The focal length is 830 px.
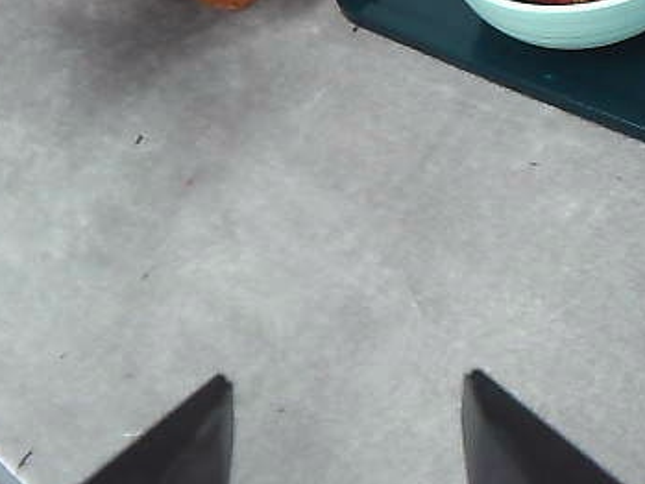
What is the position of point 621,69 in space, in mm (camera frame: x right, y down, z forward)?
(126, -73, 344)

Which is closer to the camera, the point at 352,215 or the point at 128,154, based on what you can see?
the point at 352,215

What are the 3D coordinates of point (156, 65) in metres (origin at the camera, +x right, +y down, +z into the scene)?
(-0.088, -0.094, 0.440)

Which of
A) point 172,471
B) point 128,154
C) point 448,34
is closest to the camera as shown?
point 172,471

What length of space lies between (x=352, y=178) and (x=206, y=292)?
0.270 ft

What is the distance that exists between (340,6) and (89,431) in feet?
0.754

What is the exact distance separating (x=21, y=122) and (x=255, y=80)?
0.139 metres

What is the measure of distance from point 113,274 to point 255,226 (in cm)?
7.3

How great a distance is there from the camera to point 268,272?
0.364 metres

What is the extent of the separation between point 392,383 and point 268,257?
0.081m

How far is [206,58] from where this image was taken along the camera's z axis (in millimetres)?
430

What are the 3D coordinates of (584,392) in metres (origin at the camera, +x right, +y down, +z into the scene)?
(0.094, 0.054, 0.301)

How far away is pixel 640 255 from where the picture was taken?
313 millimetres

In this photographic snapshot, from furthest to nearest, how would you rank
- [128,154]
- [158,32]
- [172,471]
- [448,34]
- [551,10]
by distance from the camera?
[158,32] > [128,154] > [448,34] > [551,10] > [172,471]

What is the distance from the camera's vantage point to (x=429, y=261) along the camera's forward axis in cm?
34.1

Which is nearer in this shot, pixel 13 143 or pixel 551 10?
pixel 551 10

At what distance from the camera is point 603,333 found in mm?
306

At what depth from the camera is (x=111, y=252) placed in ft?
1.308

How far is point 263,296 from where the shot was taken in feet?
1.181

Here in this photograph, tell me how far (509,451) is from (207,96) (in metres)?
0.346

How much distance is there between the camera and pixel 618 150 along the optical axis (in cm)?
33.3

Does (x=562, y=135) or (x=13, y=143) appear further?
(x=13, y=143)

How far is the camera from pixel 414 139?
0.367 meters
